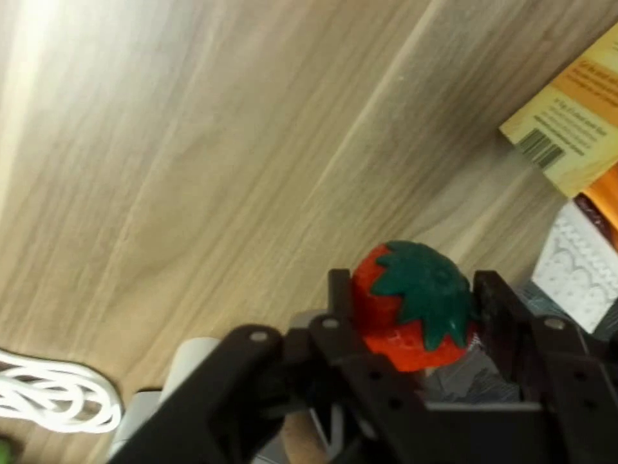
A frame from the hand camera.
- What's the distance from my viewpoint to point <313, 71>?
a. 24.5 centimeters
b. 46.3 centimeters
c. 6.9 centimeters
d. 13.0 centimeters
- a.
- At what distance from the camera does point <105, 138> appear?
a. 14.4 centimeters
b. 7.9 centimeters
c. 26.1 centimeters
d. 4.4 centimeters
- c.
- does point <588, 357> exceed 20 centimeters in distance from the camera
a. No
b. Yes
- a.
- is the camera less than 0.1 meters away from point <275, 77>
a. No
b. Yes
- a.
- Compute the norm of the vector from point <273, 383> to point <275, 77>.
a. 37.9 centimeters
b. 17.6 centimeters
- b.
